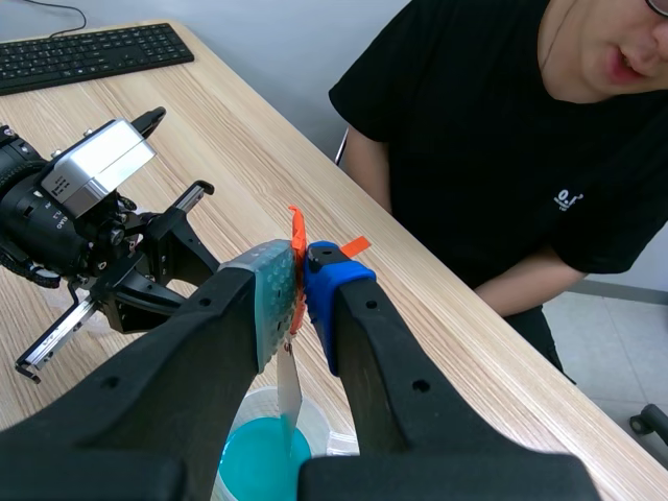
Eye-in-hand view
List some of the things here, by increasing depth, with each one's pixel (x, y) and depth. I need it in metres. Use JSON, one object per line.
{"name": "teal liquid", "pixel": [256, 464], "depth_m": 0.347}
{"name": "black keyboard", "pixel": [40, 63], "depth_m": 0.643}

